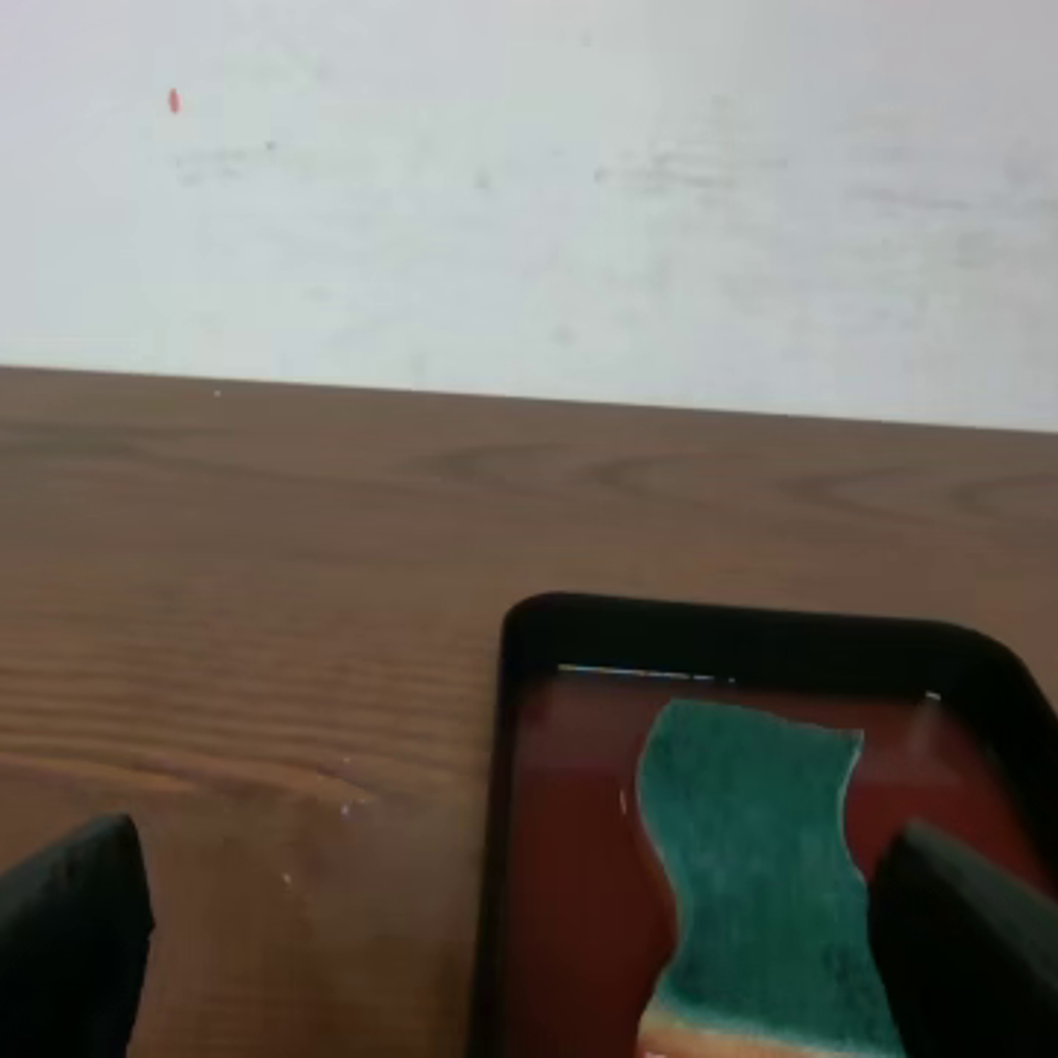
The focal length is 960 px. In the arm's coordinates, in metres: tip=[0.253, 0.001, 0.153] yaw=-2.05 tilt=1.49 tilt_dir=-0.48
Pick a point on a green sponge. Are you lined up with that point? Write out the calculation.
Green sponge: at (771, 988)
Going straight down, the gripper lands: below the picture
Gap right in the picture ~ 0.074 m
Gap up in the picture ~ 0.079 m
Picture right, in the arm's axes = (cos(yaw), sin(yaw)) = (cos(-2.05), sin(-2.05)) = (-0.461, -0.887)
Picture up, in the arm's axes = (-sin(yaw), cos(yaw)) = (0.887, -0.461)
Move = gap right * picture right + gap up * picture up = 0.074 * (-0.461, -0.887) + 0.079 * (0.887, -0.461) = (0.036, -0.102) m
New position = tip + move = (0.253, 0.001) + (0.036, -0.102) = (0.289, -0.101) m
Length of the move = sqrt(0.036**2 + (-0.102)**2) = 0.108 m
Lined up (within 0.02 m)? 0.108 >= 0.02, so no
